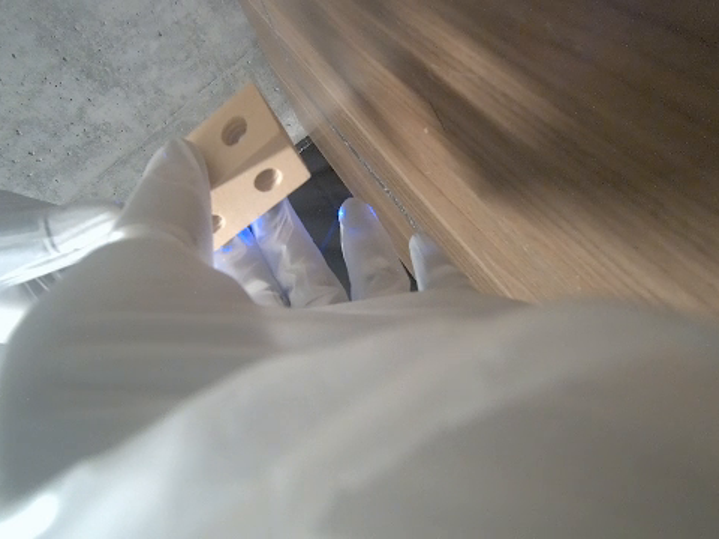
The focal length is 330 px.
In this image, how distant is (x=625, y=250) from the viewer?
0.140m

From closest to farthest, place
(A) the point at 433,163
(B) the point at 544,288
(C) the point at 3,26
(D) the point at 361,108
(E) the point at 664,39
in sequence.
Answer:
1. (E) the point at 664,39
2. (B) the point at 544,288
3. (A) the point at 433,163
4. (D) the point at 361,108
5. (C) the point at 3,26

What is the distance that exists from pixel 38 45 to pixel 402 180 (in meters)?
0.644

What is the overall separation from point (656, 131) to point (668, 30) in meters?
0.025

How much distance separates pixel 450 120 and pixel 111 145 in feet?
2.499

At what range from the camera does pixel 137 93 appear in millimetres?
622

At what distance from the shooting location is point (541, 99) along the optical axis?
13.2 cm

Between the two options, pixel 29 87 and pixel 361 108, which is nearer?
pixel 361 108

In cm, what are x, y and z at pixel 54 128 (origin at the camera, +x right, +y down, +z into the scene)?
(-58.8, -25.1, 58.1)

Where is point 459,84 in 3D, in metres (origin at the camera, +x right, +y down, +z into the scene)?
(0.046, -0.082, 0.170)

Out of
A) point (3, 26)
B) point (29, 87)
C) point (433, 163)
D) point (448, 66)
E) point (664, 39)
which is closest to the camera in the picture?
point (664, 39)

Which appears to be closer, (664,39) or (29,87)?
(664,39)

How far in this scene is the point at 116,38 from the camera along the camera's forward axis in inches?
21.59

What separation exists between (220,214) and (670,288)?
0.164 metres

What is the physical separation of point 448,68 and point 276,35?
1.338 feet

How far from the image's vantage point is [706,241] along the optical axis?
0.363 ft

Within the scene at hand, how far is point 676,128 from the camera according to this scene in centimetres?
9.9

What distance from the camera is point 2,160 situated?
1.857 feet

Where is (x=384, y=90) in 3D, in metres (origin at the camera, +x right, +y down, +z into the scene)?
(0.016, -0.122, 0.255)

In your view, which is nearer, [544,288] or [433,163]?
[544,288]

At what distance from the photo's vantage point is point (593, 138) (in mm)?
123

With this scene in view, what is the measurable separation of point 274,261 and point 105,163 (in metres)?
0.769

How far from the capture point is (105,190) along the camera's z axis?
716mm
